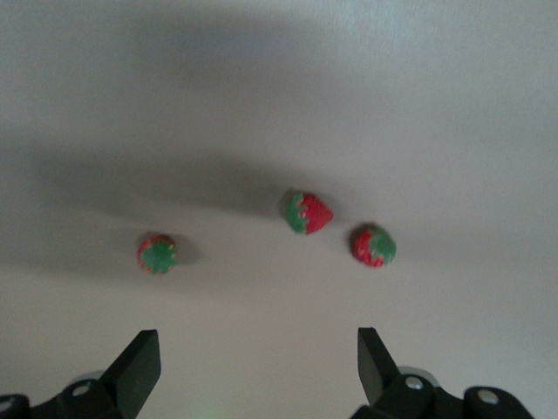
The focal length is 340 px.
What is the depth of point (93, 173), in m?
0.254
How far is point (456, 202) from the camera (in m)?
0.261
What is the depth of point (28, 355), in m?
0.356
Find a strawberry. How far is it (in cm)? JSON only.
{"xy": [309, 214], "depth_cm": 25.5}
